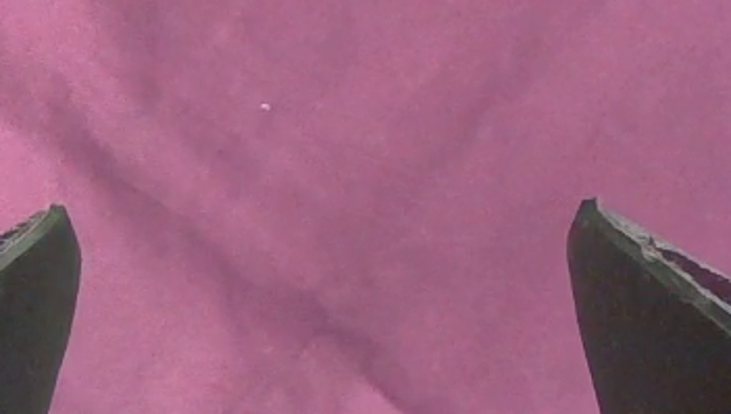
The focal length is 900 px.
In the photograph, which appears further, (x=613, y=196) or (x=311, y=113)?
(x=613, y=196)

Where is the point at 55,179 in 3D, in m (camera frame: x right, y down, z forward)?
(-0.078, -0.007, 0.224)

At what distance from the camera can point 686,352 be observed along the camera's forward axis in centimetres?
10.5

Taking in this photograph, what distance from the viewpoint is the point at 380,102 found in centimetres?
23.9

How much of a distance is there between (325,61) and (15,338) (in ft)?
0.44

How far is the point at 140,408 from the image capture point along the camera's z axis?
0.776 feet

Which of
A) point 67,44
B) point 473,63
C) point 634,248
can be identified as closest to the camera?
point 634,248

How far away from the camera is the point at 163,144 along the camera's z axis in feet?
0.75

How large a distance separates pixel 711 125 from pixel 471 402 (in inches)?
4.07

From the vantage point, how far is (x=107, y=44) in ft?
0.73

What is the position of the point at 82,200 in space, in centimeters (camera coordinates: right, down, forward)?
(-7.2, -0.2, 22.6)

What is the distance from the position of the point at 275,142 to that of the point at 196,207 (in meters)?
0.03

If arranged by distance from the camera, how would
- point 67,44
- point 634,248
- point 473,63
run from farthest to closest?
point 473,63 > point 67,44 > point 634,248

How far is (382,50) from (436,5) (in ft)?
0.06

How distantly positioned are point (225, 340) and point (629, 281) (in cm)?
13.9

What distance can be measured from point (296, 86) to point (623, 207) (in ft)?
0.32

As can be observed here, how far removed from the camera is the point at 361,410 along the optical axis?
0.25m

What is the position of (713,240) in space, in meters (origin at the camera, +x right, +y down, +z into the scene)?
(0.099, 0.009, 0.263)

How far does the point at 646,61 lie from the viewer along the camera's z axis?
25.2 cm

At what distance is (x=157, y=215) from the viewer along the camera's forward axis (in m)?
0.23

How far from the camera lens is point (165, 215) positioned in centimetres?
23.1

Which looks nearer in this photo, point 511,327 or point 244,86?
point 244,86
